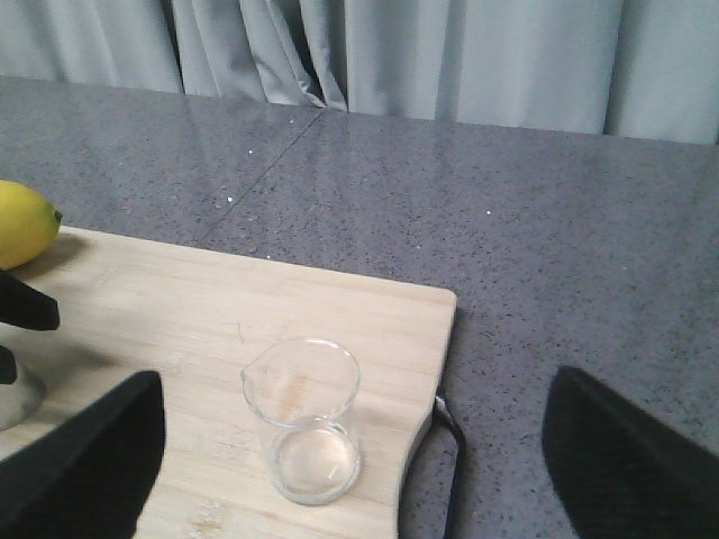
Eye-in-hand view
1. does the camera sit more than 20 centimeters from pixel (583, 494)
nope
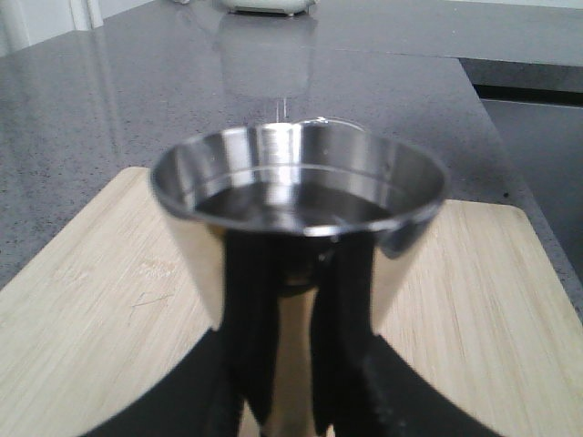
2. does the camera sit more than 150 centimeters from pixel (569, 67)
nope
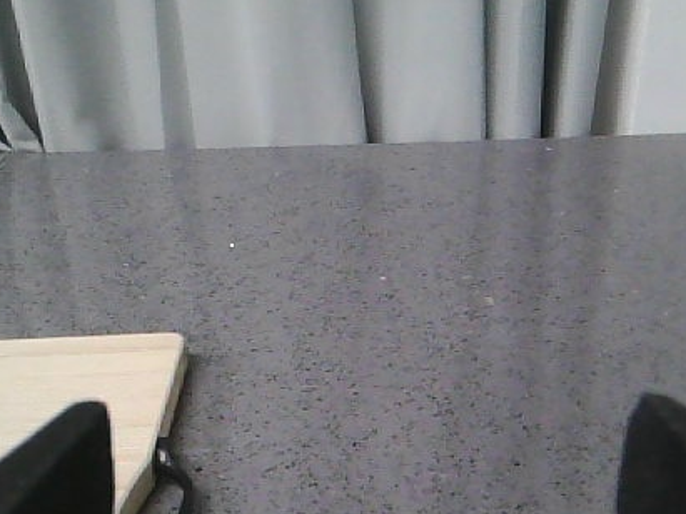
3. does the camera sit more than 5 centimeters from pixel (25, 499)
yep
